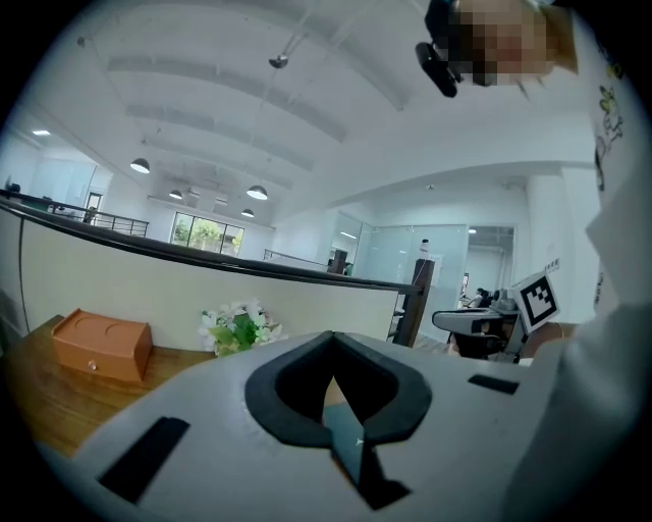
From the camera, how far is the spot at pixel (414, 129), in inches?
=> 59.8 inches
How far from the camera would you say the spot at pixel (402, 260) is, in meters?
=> 3.301 meters
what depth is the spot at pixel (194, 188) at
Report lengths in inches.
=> 154.1 inches
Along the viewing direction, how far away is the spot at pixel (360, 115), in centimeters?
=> 211.2 centimeters
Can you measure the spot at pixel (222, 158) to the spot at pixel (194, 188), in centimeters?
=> 181.0 centimeters
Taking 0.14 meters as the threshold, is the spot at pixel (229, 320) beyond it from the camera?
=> yes
